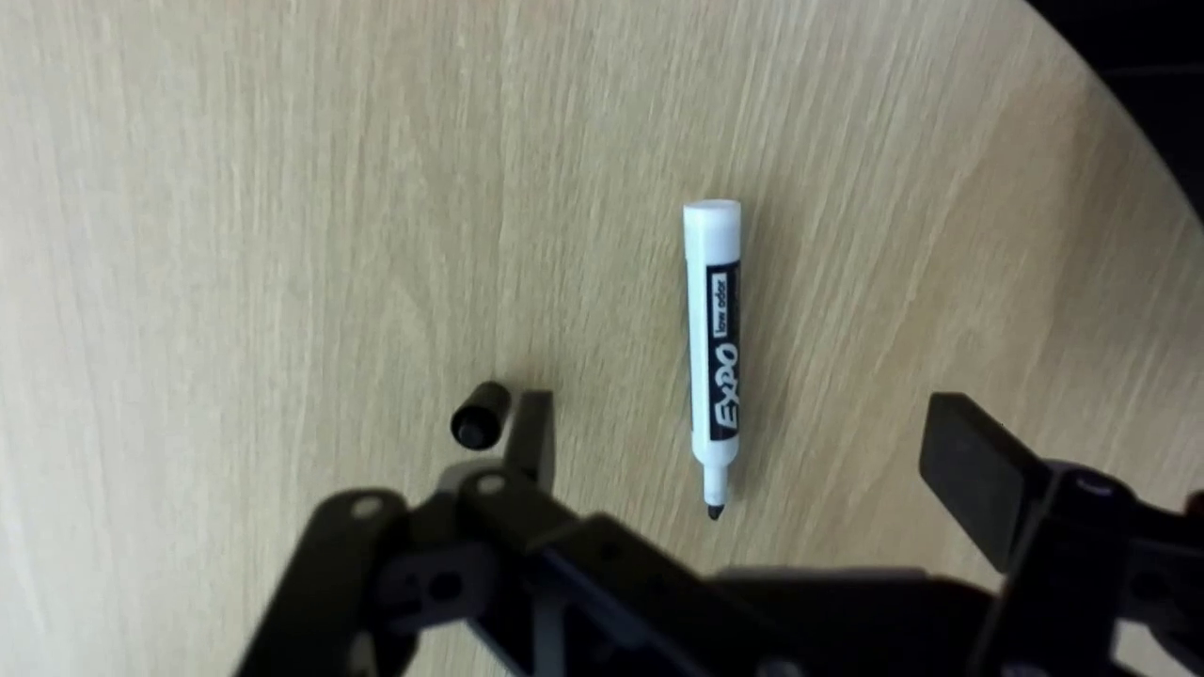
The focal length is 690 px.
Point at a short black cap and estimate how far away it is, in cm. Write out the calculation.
Position in the image: (478, 419)
Edge pixels: (469, 449), (489, 382)
Size in pixels = sqrt((489 - 469)**2 + (449 - 382)**2) = 70 px
True size ~ 2.6 cm
Distance from the camera = focal length * true size / size in pixels = 690 * 2.6 / 70 = 25.6 cm
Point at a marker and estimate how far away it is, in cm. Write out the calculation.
Position in the image: (712, 214)
Edge pixels: (690, 359), (737, 359)
Size in pixels = 737 - 690 = 47 px
True size ~ 1.6 cm
Distance from the camera = focal length * true size / size in pixels = 690 * 1.6 / 47 = 23.5 cm
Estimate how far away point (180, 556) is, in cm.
30.5
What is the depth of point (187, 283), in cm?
25.9
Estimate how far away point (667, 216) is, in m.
0.234
